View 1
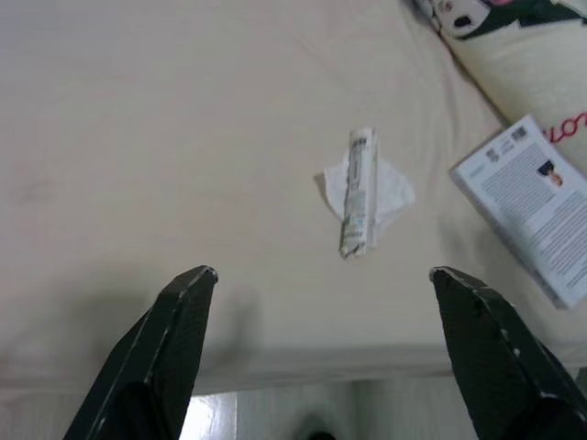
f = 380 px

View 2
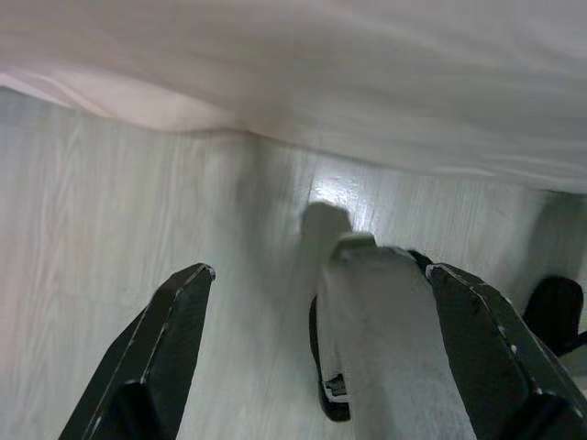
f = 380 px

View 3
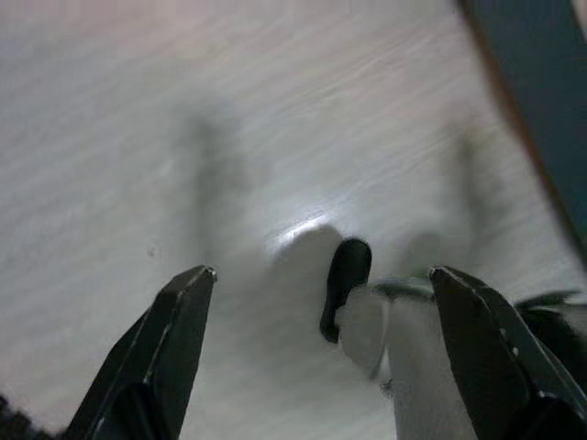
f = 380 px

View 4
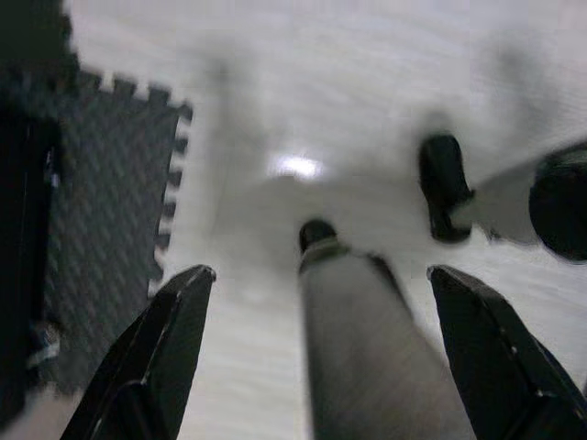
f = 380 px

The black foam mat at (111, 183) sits 60.1 centimetres from the camera.
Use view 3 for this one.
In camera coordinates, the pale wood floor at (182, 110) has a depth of 65.3 centimetres.
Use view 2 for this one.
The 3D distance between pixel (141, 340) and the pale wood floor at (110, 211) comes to 55.8 centimetres.
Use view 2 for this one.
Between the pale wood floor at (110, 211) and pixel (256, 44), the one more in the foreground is pixel (256, 44).
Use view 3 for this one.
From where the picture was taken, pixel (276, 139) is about 65.5 centimetres away.
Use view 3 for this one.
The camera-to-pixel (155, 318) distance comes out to 7.8 centimetres.
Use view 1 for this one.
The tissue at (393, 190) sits 41.5 centimetres from the camera.
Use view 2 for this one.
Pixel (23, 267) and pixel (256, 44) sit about 59.6 centimetres from each other.
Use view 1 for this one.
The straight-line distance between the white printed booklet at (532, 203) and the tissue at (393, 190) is 18.6 centimetres.
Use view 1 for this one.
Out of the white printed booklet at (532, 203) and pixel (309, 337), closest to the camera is pixel (309, 337).
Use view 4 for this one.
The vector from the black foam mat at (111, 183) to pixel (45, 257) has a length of 16.0 centimetres.
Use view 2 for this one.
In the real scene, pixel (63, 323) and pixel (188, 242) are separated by 23.4 centimetres, point to point.
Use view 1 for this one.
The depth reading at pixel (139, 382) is 6.6 centimetres.
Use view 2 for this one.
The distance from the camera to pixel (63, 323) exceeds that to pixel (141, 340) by 50.3 centimetres.
